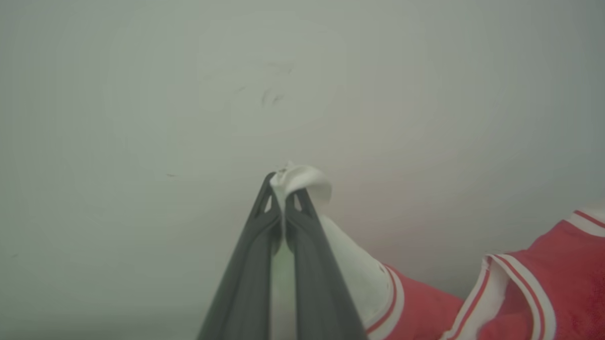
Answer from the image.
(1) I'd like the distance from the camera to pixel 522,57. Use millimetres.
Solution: In camera coordinates, pixel 522,57 has a depth of 269 millimetres.
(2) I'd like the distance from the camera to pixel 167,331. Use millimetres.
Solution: In camera coordinates, pixel 167,331 has a depth of 381 millimetres.
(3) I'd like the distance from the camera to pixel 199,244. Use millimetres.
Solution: In camera coordinates, pixel 199,244 has a depth of 324 millimetres.
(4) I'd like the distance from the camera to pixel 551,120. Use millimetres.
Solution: In camera coordinates, pixel 551,120 has a depth of 308 millimetres.
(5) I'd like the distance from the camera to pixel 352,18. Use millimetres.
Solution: In camera coordinates, pixel 352,18 has a depth of 233 millimetres.
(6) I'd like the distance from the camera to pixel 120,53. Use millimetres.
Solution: In camera coordinates, pixel 120,53 has a depth of 220 millimetres.
